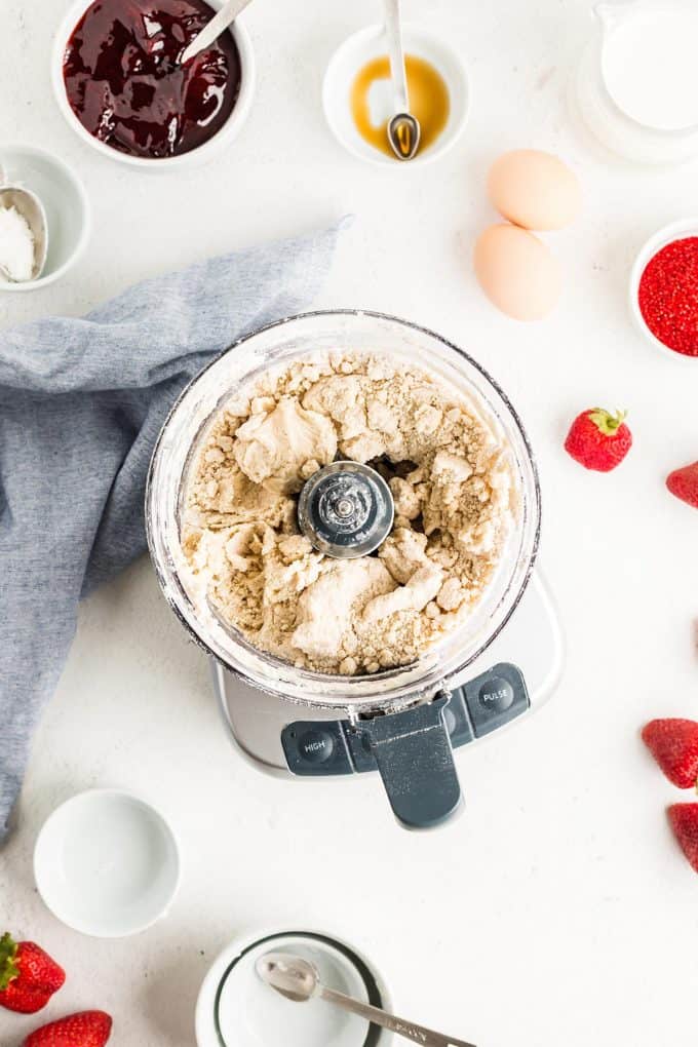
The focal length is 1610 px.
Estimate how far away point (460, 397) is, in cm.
77.3
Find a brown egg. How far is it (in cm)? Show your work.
Position in the image: (517, 272)
Opposite edges: (487, 229), (547, 313)
Size in pixels = √((547 - 487)² + (313 - 229)²) = 103 px
Actual size ≈ 5.6 cm
Depth = focal length × actual size / size in pixels = 1610 × 5.6 / 103 = 87.5 cm
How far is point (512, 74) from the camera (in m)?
0.905
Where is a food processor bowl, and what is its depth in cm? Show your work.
Position in the image: (267, 666)
Opposite edges: (283, 322), (451, 796)
Size in pixels = √((451 - 283)² + (796 - 322)²) = 503 px
Actual size ≈ 23.6 cm
Depth = focal length × actual size / size in pixels = 1610 × 23.6 / 503 = 75.5 cm
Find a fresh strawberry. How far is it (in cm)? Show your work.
Position in the image: (598, 438)
Opposite edges: (566, 449), (630, 431)
Size in pixels = √((630 - 566)² + (449 - 431)²) = 66 px
Actual size ≈ 3.7 cm
Depth = focal length × actual size / size in pixels = 1610 × 3.7 / 66 = 90.3 cm
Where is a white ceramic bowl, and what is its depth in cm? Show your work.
Position in the image: (107, 864)
Opposite edges: (66, 802), (148, 926)
Size in pixels = √((148 - 66)² + (926 - 802)²) = 149 px
Actual size ≈ 7.9 cm
Depth = focal length × actual size / size in pixels = 1610 × 7.9 / 149 = 85.4 cm
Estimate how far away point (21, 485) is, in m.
0.852
